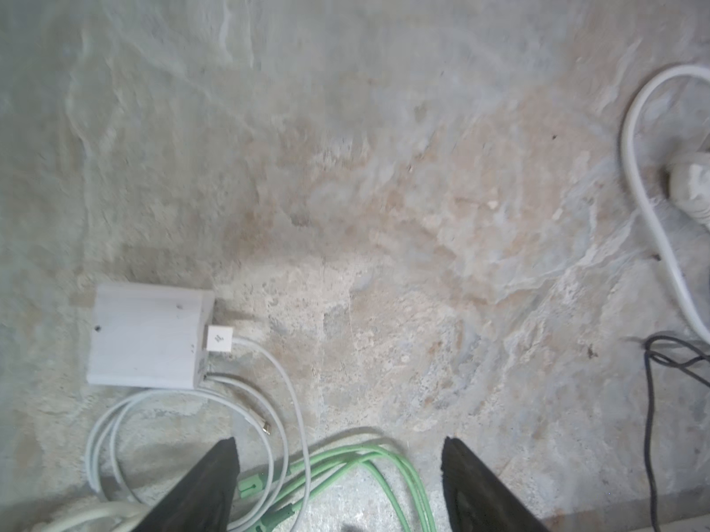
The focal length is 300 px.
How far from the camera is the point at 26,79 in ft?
0.55

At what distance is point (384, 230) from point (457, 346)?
92 millimetres

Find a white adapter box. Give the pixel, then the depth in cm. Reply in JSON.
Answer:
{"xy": [148, 335], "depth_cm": 14.7}

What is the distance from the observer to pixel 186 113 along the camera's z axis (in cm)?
18.5

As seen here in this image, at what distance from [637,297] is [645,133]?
0.12m

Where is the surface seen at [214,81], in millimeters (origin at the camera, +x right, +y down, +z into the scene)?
(-90, -109, 191)

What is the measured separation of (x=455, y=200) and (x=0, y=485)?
1.042 feet

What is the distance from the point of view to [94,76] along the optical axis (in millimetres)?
176

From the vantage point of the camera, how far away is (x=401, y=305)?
0.20 metres

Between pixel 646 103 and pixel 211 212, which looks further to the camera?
pixel 646 103

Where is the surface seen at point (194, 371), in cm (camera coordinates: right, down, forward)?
(-8.6, 5.3, 15.1)

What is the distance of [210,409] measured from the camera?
0.569ft

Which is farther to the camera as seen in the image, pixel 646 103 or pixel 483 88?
pixel 646 103

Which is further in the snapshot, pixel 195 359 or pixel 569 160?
pixel 569 160

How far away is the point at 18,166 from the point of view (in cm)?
16.3

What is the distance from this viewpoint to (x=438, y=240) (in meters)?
0.21

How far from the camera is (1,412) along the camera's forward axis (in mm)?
150

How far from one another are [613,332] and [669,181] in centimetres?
12.7

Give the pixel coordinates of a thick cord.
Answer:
(696, 185)
